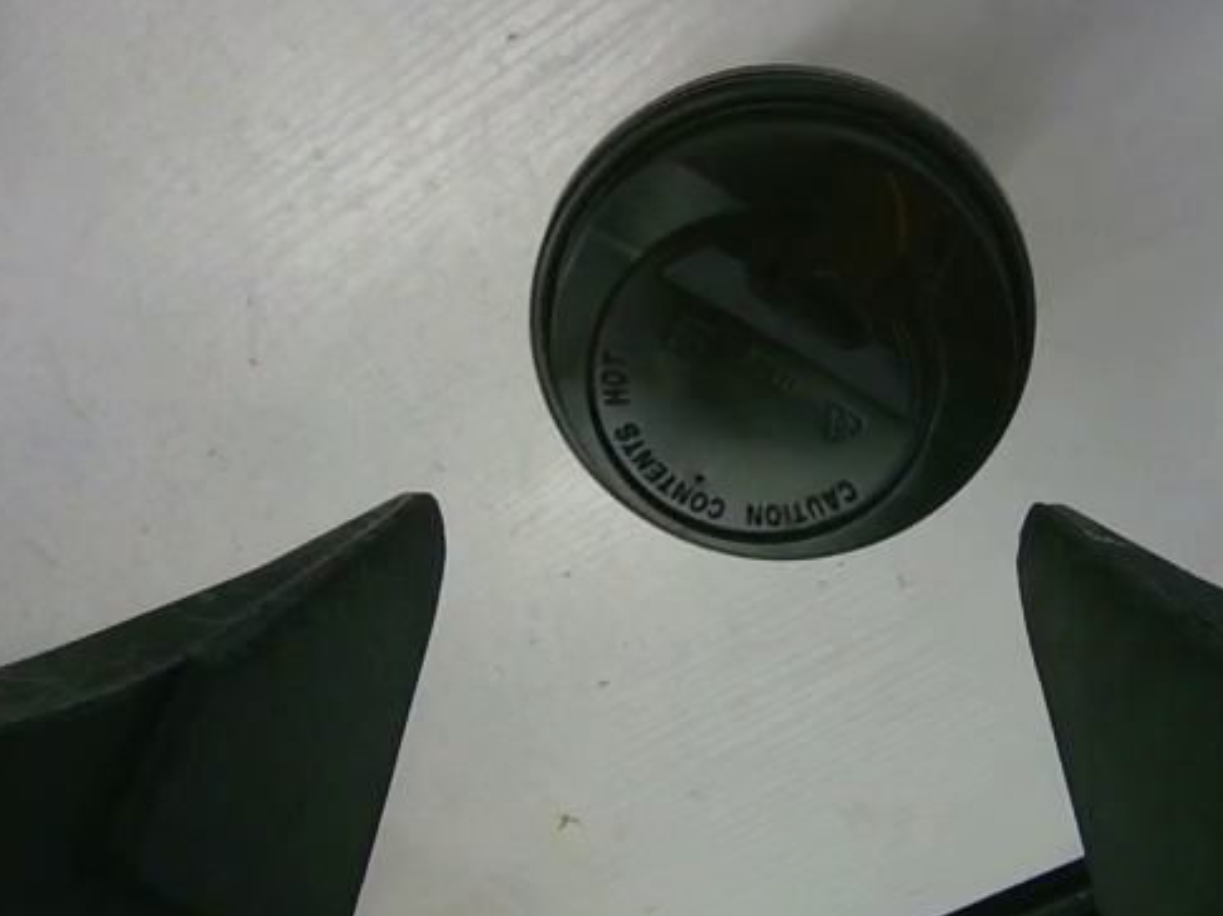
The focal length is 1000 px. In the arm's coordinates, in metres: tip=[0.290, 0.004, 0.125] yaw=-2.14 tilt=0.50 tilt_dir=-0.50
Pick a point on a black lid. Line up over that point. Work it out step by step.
Black lid: at (785, 311)
Where the gripper would land: (735, 445)
Gap right in the image ≈ 0.008 m
Gap up in the image ≈ 0.024 m
Image right, in the arm's axes = (cos(yaw), sin(yaw)) = (cos(-2.14), sin(-2.14)) = (-0.539, -0.842)
Image up, in the arm's axes = (-sin(yaw), cos(yaw)) = (0.842, -0.539)
Move = gap right × image right + gap up × image up = 0.008 × (-0.539, -0.842) + 0.024 × (0.842, -0.539) = (0.016, -0.020) m
Target = tip + move = (0.290, 0.004) + (0.016, -0.020) = (0.306, -0.016) m
Length of the move = √(0.016² + (-0.020)²) = 0.026 m
Already lined up (within 0.02 m)? 0.026 ≥ 0.02, so no
